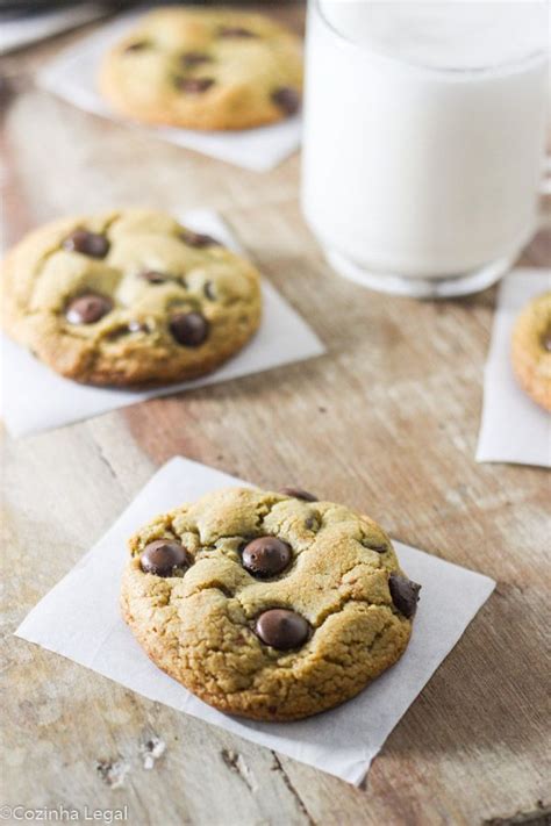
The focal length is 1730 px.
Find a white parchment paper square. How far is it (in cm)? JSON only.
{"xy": [302, 740], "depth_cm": 48.2}
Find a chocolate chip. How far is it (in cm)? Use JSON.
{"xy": [281, 629], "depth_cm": 48.6}
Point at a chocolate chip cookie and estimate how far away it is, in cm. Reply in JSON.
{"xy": [267, 600], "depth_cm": 49.4}
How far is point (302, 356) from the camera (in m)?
0.619
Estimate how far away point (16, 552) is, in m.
0.538
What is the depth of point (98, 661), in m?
0.501
